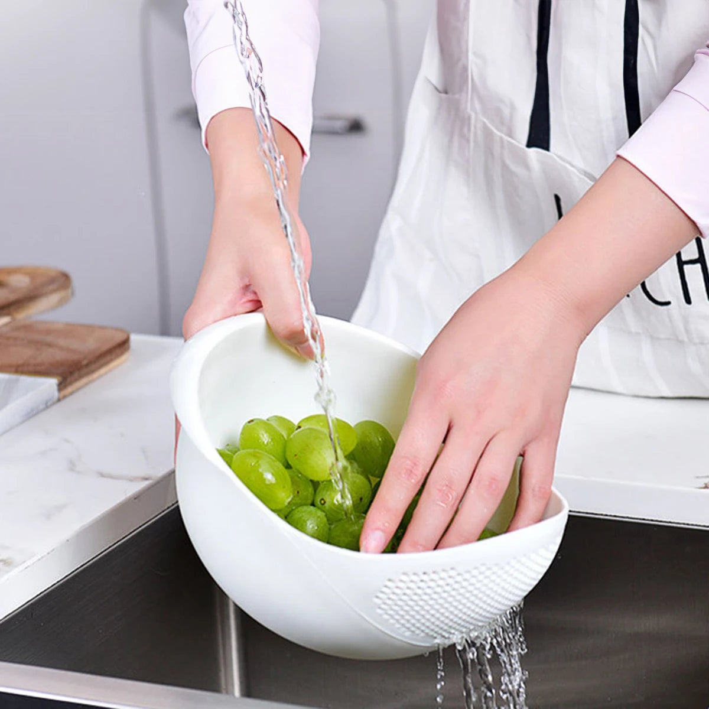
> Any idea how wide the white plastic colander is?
21.0 cm.
